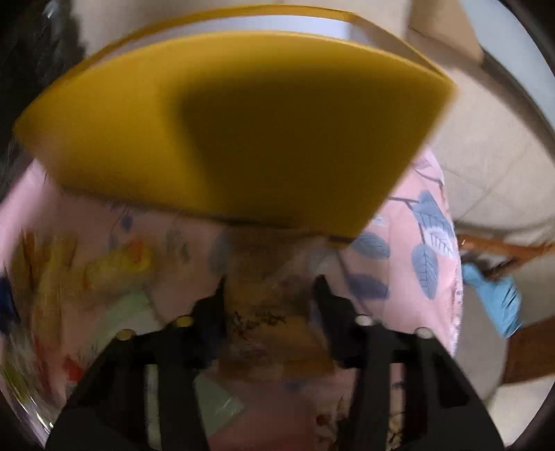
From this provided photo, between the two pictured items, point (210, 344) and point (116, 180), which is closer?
point (210, 344)

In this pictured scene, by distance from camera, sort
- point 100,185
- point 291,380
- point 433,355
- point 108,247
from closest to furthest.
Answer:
point 433,355, point 291,380, point 100,185, point 108,247

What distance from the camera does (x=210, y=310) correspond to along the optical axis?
90 millimetres

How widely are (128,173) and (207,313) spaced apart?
94mm

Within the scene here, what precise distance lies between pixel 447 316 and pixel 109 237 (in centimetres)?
31.9

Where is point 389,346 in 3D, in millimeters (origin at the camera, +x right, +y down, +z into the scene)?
(43, 45, 63)

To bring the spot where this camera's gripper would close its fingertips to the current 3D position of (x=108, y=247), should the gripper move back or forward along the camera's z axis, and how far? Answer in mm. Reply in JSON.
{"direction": "forward", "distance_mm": 28}

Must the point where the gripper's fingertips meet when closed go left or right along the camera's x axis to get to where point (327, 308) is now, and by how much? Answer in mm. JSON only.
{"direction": "right", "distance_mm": 23}

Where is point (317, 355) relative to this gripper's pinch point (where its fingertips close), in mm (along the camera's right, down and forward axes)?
(23, 38, -22)

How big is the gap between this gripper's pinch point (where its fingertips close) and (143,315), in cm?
10.9

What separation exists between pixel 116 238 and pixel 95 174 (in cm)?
7.5

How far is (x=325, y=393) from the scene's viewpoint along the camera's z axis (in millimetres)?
98

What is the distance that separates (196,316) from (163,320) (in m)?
0.074

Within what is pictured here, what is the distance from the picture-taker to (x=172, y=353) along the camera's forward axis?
0.061 meters

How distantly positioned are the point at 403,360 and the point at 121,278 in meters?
0.200

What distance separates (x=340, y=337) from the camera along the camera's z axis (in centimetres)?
7.6

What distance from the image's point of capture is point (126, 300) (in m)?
0.137

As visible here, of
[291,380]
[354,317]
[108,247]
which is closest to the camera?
[354,317]

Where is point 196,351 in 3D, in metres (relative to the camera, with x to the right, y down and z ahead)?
(-0.031, 0.049, 0.070)

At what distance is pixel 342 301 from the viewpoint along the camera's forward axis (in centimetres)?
9.4

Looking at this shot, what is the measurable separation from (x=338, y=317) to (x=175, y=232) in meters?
0.138

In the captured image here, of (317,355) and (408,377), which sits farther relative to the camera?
(317,355)

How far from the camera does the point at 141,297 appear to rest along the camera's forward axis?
13.9 cm

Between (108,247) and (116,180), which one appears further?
(108,247)

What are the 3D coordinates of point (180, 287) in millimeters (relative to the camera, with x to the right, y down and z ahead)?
(-70, 45, 143)

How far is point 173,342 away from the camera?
0.218 feet

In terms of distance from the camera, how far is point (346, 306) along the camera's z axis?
90mm
